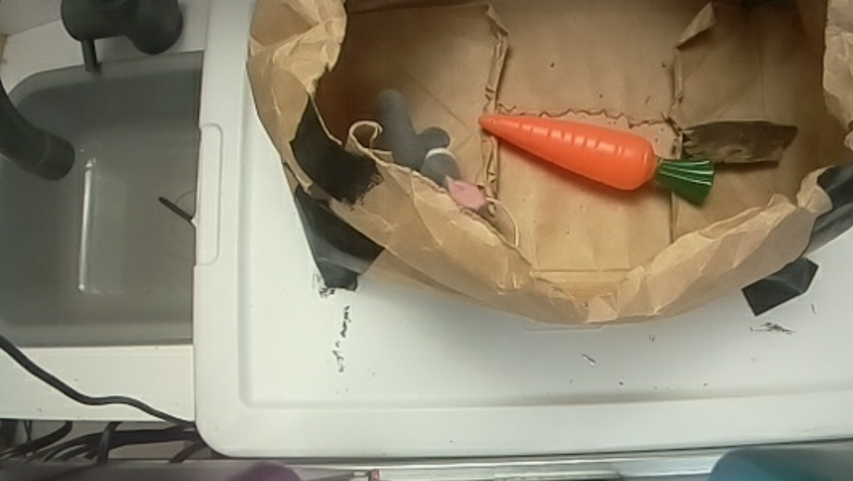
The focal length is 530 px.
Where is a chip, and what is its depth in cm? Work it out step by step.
Location: (736, 142)
Edge pixels: (736, 121), (736, 164)
Apparent span = 164 - 121 = 43 px
Actual span ~ 2.2 cm
Distance from the camera = focal length * actual span / apparent span = 530 * 2.2 / 43 = 27.1 cm
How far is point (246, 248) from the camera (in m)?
0.29
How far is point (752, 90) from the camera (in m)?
0.29
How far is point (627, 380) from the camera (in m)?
0.28
